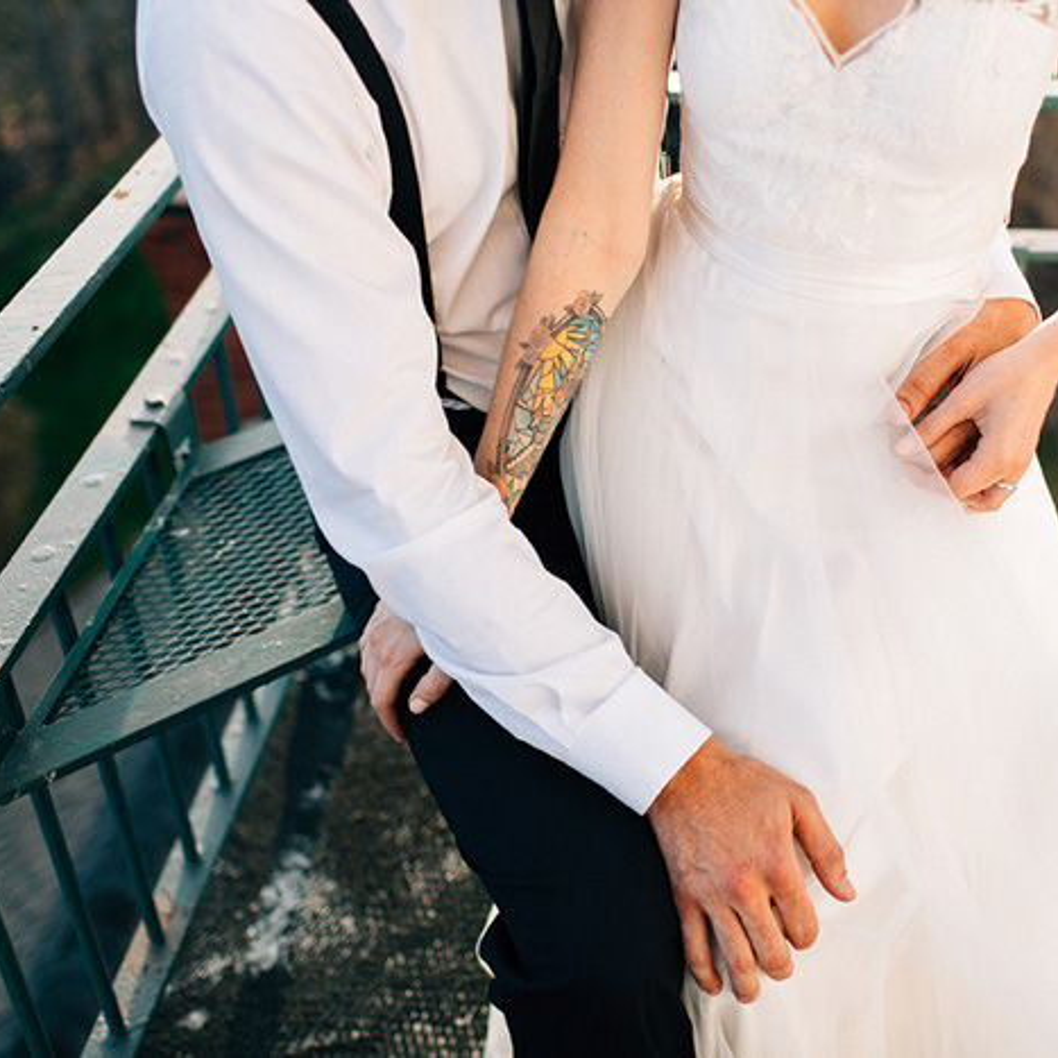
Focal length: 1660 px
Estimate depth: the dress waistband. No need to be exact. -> approx. 1.4 metres
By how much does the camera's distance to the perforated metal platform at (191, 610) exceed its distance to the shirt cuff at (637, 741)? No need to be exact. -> approx. 0.3 metres
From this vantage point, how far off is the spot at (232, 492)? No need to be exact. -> approx. 1.8 metres
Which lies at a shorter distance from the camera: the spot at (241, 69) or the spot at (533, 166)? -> the spot at (241, 69)
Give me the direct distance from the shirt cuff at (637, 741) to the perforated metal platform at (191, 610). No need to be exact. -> approx. 0.6 metres
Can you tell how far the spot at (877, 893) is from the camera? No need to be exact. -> approx. 1.3 metres
